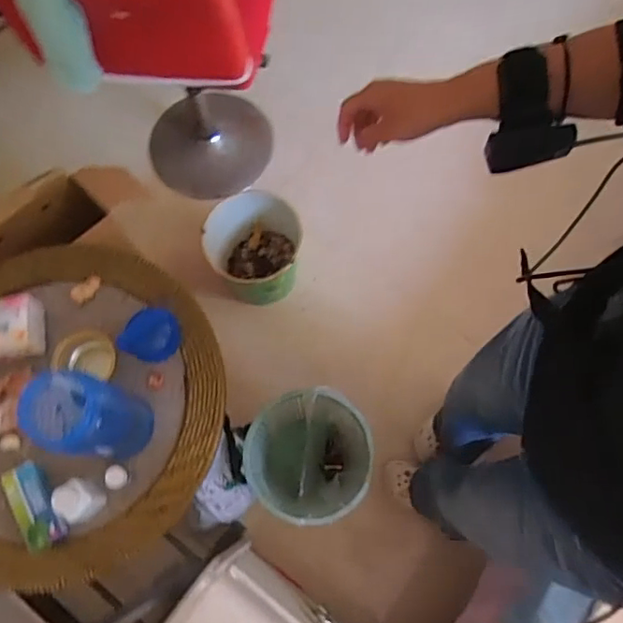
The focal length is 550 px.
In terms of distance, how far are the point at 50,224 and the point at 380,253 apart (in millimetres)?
868

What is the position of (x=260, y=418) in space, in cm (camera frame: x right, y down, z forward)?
(-11.2, 23.5, 121.2)

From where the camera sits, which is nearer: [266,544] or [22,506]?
[22,506]

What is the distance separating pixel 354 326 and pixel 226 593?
86.4 cm

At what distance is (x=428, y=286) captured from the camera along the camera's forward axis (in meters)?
1.61

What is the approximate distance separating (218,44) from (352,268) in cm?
76.0

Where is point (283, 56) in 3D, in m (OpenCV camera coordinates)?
(-0.082, -0.753, 1.636)

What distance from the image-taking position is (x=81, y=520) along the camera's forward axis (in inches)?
32.37

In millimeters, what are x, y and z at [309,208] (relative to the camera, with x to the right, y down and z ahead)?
(-7, -292, 1564)

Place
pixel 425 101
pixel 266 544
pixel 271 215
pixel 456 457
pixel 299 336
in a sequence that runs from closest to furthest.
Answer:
pixel 425 101
pixel 456 457
pixel 271 215
pixel 299 336
pixel 266 544

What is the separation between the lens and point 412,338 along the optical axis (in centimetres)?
160.8

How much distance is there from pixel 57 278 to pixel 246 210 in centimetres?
50.2

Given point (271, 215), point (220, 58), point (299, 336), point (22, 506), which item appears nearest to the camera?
point (22, 506)

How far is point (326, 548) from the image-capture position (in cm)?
212.1

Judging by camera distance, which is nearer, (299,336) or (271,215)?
(271,215)

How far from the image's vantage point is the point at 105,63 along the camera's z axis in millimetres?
1046

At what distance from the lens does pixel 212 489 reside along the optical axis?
1.25 m

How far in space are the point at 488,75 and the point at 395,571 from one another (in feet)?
6.85

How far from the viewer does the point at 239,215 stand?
53.73 inches

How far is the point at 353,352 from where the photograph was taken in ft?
5.19

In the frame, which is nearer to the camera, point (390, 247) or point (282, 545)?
point (390, 247)

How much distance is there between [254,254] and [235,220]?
187 millimetres

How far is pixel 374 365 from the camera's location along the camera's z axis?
62.09 inches
